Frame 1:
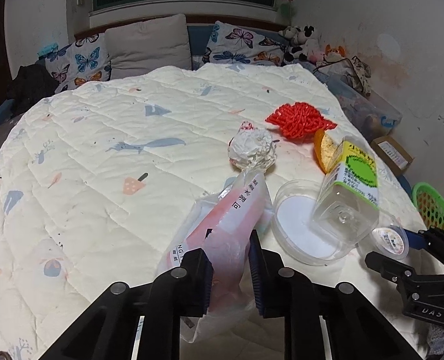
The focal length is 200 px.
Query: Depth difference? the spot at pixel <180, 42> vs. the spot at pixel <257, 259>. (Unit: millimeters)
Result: 1048 mm
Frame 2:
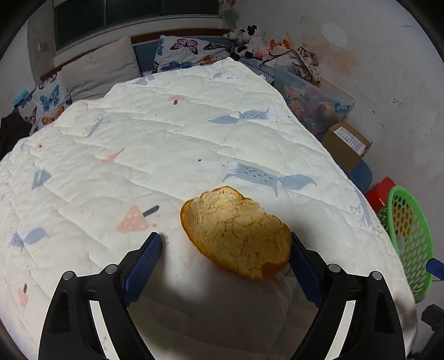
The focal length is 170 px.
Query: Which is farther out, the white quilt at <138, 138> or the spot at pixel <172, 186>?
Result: the white quilt at <138, 138>
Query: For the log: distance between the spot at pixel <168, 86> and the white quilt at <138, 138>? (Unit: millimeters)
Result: 147 mm
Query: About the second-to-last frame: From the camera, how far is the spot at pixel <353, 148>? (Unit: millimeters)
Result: 189 mm
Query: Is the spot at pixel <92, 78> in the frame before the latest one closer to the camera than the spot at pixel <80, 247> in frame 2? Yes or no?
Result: no
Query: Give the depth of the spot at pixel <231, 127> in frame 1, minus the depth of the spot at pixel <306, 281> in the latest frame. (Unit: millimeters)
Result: 210 mm
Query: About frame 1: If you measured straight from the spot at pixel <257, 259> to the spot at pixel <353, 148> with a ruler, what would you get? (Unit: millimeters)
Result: 182 mm
